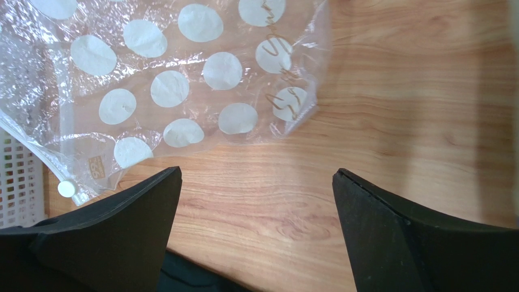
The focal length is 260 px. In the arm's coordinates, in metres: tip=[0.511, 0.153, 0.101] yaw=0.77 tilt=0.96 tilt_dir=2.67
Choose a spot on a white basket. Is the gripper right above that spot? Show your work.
White basket: pixel (22, 207)
Where the gripper would land: (295, 165)
Error right in the picture ≈ -0.383 m
Error up in the picture ≈ -0.067 m
Picture right, in the arm's axes = (cos(yaw), sin(yaw)) = (cos(0.77), sin(0.77)) = (0.718, 0.696)
Picture up, in the arm's axes = (-sin(yaw), cos(yaw)) = (-0.696, 0.718)
Move = error right × picture right + error up × picture up = -0.383 × (0.718, 0.696) + (-0.067) × (-0.696, 0.718) = (-0.228, -0.315) m
Target = tip + move = (0.511, 0.153) + (-0.228, -0.315) = (0.283, -0.162) m
Length of the move = √((-0.228)² + (-0.315)²) = 0.389 m
Lined up (within 0.02 m)? 0.389 ≥ 0.02, so no
